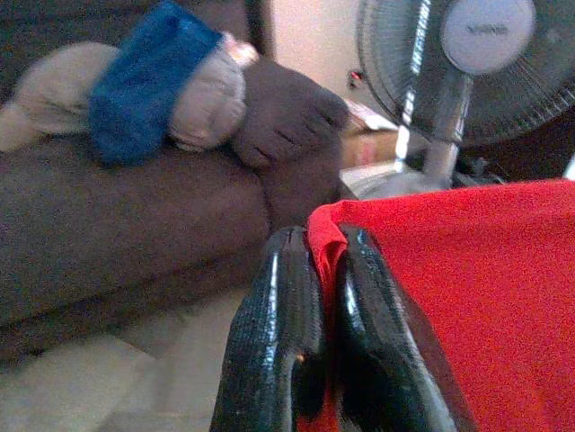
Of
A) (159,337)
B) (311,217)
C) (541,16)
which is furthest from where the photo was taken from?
(159,337)

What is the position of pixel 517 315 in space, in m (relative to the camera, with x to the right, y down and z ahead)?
(0.067, 0.029, 0.107)

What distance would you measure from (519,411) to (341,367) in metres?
0.065

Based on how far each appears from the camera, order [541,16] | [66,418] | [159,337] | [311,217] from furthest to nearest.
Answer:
1. [159,337]
2. [66,418]
3. [541,16]
4. [311,217]

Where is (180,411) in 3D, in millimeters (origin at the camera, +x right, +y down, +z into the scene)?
(-233, 412, 768)

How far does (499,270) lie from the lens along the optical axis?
0.369 feet

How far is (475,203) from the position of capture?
112 millimetres

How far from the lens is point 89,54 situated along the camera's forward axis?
0.828 m

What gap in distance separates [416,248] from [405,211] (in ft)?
0.038

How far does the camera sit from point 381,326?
59 millimetres

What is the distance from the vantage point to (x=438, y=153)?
70.8cm

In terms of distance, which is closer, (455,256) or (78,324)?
(455,256)

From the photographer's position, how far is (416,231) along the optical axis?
0.351 ft

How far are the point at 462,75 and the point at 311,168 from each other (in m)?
0.383

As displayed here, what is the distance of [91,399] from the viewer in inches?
30.54

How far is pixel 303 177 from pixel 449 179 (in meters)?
0.306

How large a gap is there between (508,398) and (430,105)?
519 mm

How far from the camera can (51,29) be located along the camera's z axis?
2.937 ft

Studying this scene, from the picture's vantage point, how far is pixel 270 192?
2.625 ft

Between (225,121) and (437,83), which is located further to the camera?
(225,121)

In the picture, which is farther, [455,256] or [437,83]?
[437,83]

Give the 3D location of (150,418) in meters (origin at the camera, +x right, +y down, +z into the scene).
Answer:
(-0.292, 0.421, 0.756)

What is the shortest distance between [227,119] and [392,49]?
0.366 m
